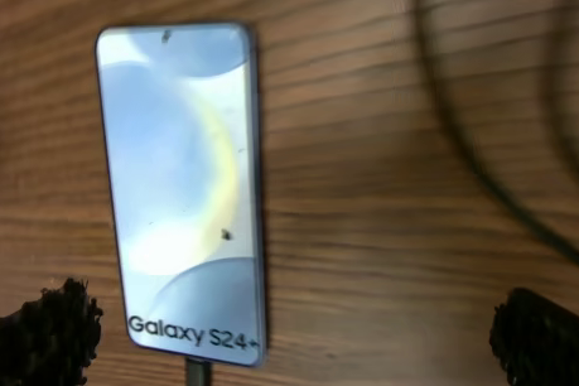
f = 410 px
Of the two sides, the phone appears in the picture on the left.
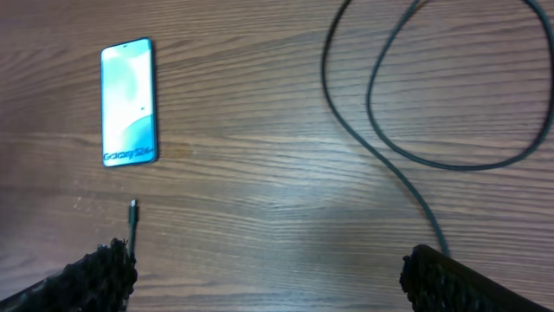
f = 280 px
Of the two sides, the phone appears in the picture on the left.
